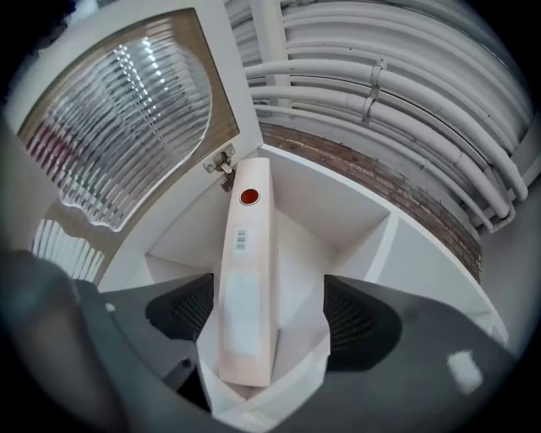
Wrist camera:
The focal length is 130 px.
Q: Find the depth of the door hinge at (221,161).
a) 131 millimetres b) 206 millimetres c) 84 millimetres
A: b
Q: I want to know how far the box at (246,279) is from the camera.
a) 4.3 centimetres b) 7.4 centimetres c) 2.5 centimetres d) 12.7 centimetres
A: d
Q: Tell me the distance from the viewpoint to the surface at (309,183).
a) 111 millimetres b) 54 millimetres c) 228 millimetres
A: c
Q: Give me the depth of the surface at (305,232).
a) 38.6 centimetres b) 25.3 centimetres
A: a
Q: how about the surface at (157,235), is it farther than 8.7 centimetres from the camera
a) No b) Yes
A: b
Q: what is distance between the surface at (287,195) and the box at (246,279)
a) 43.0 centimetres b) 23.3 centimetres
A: b
